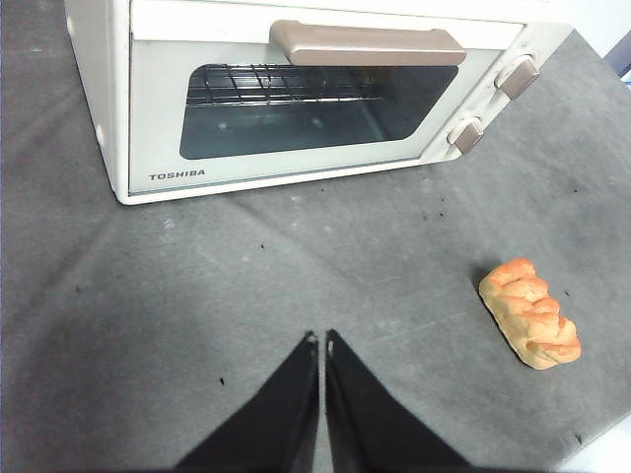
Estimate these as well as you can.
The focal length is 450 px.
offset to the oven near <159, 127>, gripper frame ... 10.3cm to the left, then 3.7cm up, then 17.5cm forward
